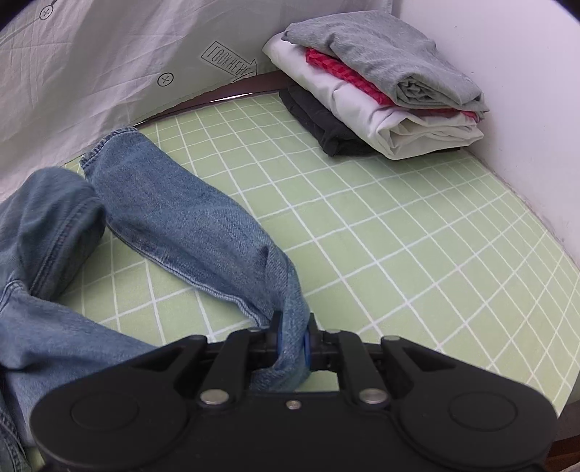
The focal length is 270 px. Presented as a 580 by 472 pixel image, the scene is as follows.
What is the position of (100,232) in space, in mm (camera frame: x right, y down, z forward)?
(-192, -19, 214)

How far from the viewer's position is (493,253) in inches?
9.89

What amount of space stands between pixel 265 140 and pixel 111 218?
232 mm

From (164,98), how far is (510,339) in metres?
0.592

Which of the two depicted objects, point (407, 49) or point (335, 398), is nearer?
point (335, 398)

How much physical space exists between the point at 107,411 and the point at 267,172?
0.984 feet

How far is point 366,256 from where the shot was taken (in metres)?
0.240

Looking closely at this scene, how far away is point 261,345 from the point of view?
94 mm

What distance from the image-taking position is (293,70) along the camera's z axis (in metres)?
0.348

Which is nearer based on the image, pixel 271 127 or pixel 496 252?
pixel 496 252

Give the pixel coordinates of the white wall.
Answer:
[526,109]

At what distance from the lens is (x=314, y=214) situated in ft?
0.889

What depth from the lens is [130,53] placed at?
289 millimetres

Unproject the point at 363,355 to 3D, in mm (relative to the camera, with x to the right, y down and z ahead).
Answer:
(21, 32, 78)

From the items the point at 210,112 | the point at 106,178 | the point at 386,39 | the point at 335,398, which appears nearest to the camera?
the point at 335,398

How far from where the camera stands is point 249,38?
1.203 ft

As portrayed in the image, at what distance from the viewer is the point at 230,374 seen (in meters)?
0.065

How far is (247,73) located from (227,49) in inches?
3.11

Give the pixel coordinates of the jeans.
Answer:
[174,218]
